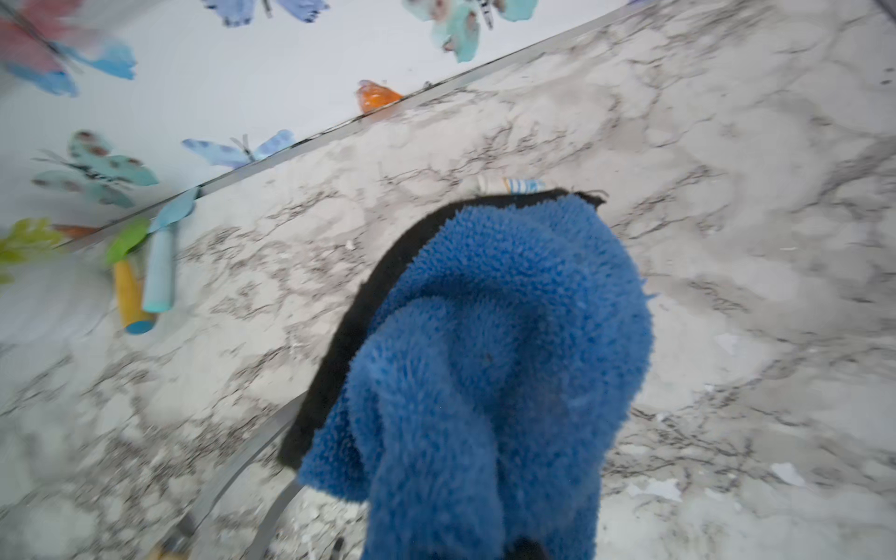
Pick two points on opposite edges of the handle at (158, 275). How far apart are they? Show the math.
True size ≈ 11.2 cm
Edge pixels: (157, 312), (161, 228)
Size in the image = √((161 − 157)² + (312 − 228)²) = 84 px
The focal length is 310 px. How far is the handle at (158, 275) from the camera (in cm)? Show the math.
Distance from the camera = focal length × true size / size in the image = 310 × 11.2 / 84 = 41.3 cm
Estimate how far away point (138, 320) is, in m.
0.371
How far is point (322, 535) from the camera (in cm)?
26.3
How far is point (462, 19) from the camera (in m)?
0.342
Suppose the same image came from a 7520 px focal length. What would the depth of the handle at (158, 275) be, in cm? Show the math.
Distance from the camera = focal length × true size / size in the image = 7520 × 11.2 / 84 = 1002.7 cm
